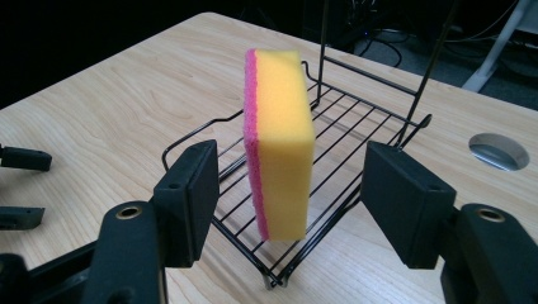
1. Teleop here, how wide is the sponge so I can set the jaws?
0.028 metres
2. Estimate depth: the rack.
0.315 metres
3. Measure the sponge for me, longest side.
0.115 metres
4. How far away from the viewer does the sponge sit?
0.111 metres
